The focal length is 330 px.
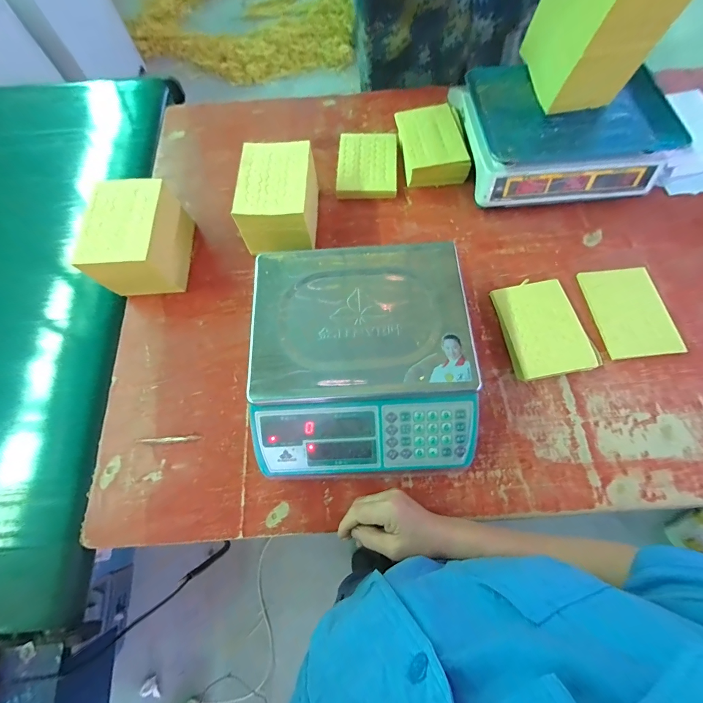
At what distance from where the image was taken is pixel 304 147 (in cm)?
57.6

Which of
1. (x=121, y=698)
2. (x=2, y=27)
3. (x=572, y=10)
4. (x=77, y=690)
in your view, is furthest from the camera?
(x=2, y=27)

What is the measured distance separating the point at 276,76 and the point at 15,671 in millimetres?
2661

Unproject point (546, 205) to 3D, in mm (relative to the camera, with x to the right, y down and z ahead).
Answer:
(366, -274, 631)

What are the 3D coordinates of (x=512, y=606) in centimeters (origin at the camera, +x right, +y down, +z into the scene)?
(11.6, 18.4, 23.7)

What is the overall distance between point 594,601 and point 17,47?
2.238 m

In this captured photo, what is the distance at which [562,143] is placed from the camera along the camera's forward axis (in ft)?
1.844

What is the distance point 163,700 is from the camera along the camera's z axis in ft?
3.308

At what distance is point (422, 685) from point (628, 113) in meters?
0.811

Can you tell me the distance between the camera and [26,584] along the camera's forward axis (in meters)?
0.446

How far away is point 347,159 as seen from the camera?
0.672m

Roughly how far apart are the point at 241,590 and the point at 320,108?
1.435 meters

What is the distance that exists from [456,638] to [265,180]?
621 mm

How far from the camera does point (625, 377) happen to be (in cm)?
51.1

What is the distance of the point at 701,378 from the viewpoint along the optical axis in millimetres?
509

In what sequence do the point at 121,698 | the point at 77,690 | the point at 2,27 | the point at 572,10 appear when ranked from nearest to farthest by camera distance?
the point at 77,690 < the point at 572,10 < the point at 121,698 < the point at 2,27

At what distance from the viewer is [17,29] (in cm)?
132.9

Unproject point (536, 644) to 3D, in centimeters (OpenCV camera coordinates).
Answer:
(11.5, 18.3, 20.4)

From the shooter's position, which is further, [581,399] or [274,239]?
[274,239]

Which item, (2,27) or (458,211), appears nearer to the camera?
(458,211)

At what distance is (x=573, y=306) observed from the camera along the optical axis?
21.47 inches

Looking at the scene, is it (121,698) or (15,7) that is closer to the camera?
(121,698)

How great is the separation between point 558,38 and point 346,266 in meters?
0.490
